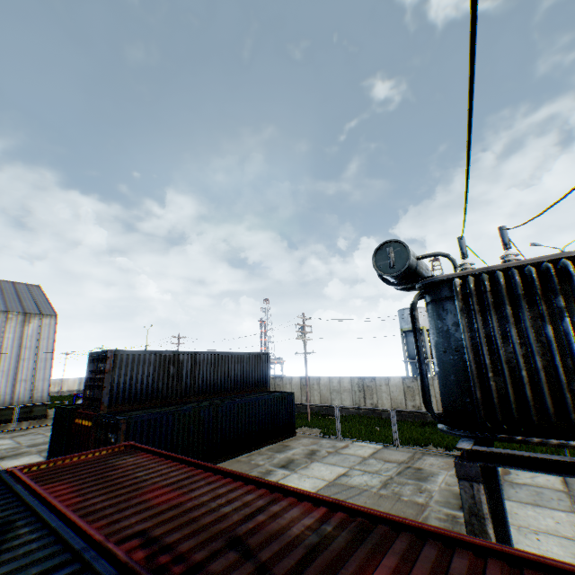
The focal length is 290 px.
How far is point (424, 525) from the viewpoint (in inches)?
138

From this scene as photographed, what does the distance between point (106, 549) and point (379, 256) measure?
244 inches

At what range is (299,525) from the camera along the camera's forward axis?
380cm

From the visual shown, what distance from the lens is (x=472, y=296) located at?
4766 millimetres

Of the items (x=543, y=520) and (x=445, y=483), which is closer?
(x=543, y=520)

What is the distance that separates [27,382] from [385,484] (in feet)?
115

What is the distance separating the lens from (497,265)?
499 centimetres

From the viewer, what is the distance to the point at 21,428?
27.3 meters

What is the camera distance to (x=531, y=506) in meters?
9.84

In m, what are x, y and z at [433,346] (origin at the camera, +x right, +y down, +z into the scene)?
(2.93, 1.18, 5.77)

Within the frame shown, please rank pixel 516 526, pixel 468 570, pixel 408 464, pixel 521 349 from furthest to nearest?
pixel 408 464 → pixel 516 526 → pixel 521 349 → pixel 468 570

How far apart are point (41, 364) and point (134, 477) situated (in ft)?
113

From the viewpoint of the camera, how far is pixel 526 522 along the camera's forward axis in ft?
29.2

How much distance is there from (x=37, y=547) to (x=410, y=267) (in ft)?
23.1

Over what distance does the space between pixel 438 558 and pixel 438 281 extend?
4190 millimetres

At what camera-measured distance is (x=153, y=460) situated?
6.73m

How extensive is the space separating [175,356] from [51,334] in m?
25.0

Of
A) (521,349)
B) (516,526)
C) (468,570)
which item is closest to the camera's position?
(468,570)

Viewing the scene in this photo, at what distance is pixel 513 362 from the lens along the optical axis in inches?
186

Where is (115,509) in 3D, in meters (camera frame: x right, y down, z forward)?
(-2.63, 3.40, 4.40)

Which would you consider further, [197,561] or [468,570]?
[197,561]

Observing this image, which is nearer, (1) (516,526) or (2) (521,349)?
(2) (521,349)

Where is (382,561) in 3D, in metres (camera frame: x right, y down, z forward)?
(1.01, 2.92, 3.06)
